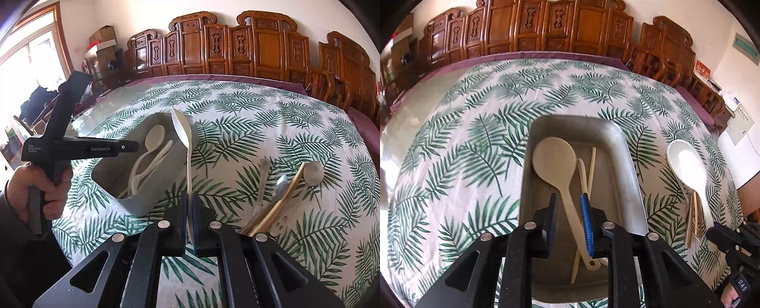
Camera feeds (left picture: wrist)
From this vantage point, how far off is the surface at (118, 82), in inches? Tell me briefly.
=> About 58.9 inches from the camera.
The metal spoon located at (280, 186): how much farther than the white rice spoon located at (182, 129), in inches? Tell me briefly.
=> By about 1.2 inches.
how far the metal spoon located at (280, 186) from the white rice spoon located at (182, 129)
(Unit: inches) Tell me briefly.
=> Straight line: 6.3 inches.
